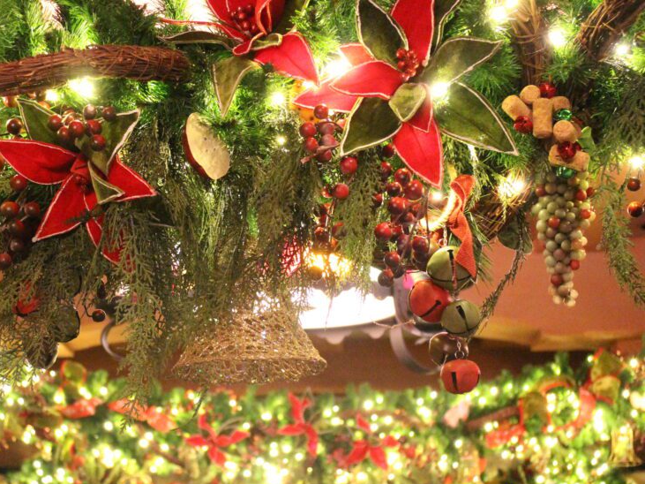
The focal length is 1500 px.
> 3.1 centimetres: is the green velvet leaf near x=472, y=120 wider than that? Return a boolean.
true
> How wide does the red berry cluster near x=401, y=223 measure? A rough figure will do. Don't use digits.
six centimetres
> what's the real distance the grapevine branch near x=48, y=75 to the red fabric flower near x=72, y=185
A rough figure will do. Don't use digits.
fifteen centimetres
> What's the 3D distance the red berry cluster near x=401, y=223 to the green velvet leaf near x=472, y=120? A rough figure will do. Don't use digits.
fifteen centimetres
